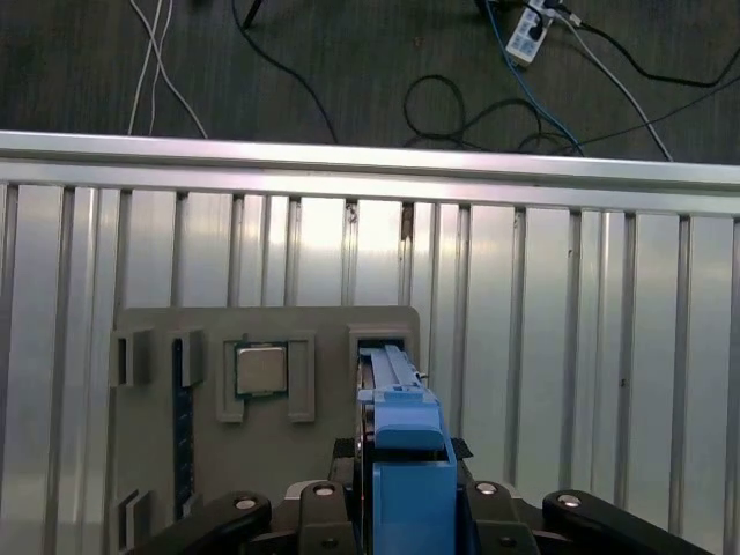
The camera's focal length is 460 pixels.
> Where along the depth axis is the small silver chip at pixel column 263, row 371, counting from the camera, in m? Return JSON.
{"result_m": 0.304}
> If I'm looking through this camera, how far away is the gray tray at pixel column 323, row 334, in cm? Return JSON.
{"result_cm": 31.2}
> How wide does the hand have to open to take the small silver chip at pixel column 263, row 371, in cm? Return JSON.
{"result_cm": 3.2}
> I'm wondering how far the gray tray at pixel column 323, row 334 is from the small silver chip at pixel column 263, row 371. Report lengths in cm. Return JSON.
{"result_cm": 4.6}
